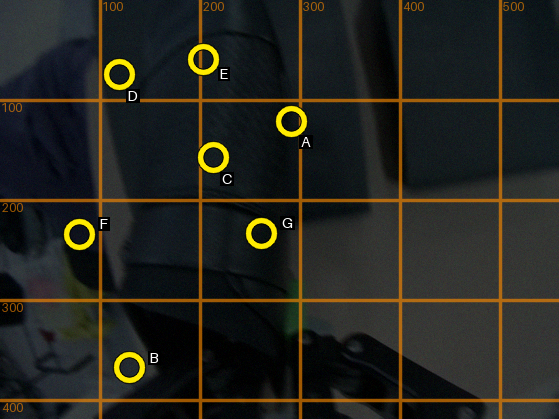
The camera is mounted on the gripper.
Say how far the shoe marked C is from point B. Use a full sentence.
Measured point to point, the shoe marked C and point B are 66.1 inches apart.

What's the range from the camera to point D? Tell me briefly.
From the lens, point D is about 9.0 inches away.

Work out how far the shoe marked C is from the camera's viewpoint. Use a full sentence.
The range from the camera to the shoe marked C is 4.3 inches.

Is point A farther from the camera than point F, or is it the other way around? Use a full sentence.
Of point A and point F, the one farther from the camera is point F.

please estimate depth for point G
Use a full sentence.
Looking through the camera, point G is about 4.4 inches away.

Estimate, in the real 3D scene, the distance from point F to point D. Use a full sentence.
The straight-line distance between point F and point D is 27.8 inches.

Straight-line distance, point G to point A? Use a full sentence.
The vector from point G to point A has a length of 6.0 inches.

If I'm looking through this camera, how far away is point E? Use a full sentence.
The camera sees point E at a depth of 4.6 inches.

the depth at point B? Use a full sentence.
By my estimate, point B is 54.3 inches from the camera.

